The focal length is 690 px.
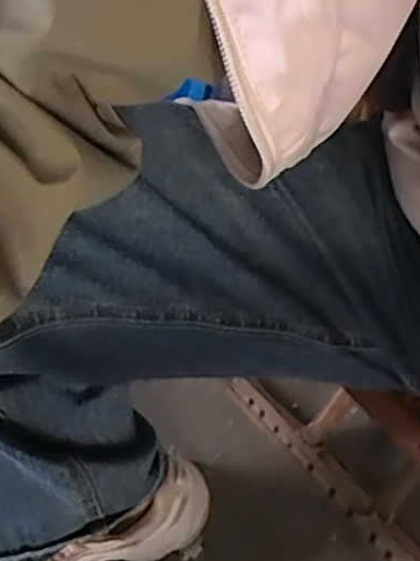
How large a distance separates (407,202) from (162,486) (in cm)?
32.9

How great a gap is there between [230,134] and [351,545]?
1.515 ft

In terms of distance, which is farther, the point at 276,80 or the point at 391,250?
the point at 391,250

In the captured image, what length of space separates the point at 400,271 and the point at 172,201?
5.85 inches

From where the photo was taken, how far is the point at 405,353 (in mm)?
421

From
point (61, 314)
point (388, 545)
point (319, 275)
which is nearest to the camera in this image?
point (61, 314)

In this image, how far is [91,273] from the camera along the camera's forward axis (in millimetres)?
347

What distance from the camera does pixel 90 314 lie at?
363 millimetres

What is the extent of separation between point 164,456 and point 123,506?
52 millimetres

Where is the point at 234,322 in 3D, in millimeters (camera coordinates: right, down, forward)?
(14, 24, 388)

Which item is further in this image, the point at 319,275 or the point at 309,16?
the point at 319,275

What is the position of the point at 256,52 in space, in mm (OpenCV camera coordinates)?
(15, -71, 217)

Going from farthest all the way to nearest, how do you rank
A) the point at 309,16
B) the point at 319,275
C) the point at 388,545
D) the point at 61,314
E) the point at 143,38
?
the point at 388,545, the point at 319,275, the point at 61,314, the point at 143,38, the point at 309,16

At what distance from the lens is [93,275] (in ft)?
1.141

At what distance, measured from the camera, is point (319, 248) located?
39.8 cm

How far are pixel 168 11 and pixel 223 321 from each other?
190 millimetres

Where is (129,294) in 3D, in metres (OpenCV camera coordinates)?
(-0.041, 0.007, 0.358)

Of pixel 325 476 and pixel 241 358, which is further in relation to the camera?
pixel 325 476

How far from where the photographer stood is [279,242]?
0.385 metres

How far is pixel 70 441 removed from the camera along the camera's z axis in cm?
48.1

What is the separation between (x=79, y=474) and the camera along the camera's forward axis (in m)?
0.472

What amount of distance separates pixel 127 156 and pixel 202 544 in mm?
462

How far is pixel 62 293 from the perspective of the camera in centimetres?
35.1
